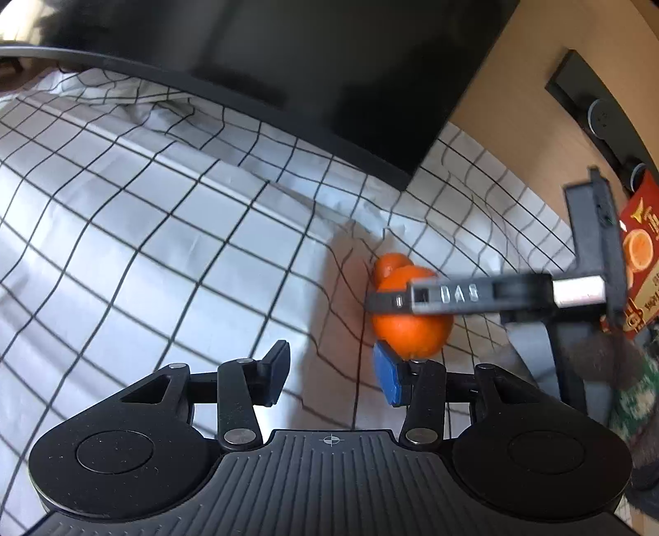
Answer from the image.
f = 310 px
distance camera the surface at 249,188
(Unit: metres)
About 0.236 m
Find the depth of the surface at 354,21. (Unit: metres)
About 0.198 m
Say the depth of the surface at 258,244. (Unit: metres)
About 0.212 m
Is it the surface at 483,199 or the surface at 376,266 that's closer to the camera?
The surface at 376,266
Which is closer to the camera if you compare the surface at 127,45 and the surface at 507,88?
The surface at 127,45
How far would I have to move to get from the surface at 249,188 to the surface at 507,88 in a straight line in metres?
About 0.363 m
